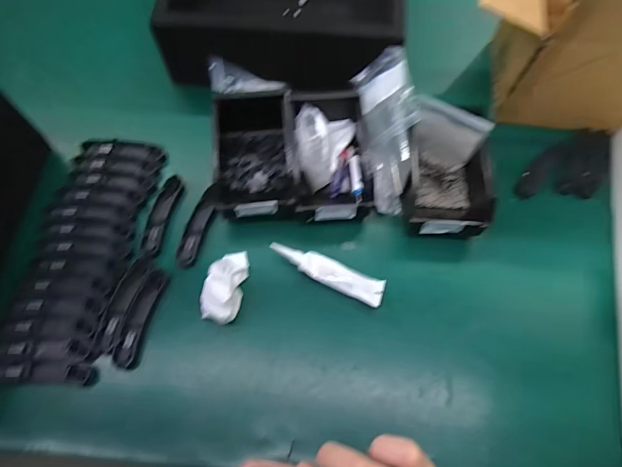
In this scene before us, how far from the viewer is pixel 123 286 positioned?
50.3cm

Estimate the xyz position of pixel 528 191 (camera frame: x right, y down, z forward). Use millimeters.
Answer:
(320, -61, 576)

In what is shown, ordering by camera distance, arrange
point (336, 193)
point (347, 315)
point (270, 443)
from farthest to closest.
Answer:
point (336, 193)
point (347, 315)
point (270, 443)

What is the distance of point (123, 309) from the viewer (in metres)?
0.491

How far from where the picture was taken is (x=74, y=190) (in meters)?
0.567

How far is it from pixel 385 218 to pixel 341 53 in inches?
12.93

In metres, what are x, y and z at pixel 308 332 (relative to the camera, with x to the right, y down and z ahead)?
(-0.002, 0.124, 0.489)

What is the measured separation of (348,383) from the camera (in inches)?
18.17

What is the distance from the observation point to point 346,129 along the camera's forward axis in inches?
23.10

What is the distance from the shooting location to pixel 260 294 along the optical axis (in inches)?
20.16

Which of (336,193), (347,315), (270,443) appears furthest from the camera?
(336,193)

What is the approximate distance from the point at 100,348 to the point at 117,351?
0.021 metres

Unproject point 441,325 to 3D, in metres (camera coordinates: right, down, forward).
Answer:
(0.165, 0.116, 0.495)

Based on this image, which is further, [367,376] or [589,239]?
[589,239]

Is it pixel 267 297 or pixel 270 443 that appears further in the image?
pixel 267 297

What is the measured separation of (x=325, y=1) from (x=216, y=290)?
56.7cm

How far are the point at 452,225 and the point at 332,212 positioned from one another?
15.8 cm

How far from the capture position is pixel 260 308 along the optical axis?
505mm

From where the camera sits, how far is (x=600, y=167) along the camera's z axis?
635mm

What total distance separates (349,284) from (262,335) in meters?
0.127

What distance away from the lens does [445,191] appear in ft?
1.871

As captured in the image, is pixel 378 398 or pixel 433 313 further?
pixel 433 313

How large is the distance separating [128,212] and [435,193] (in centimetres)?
43.4
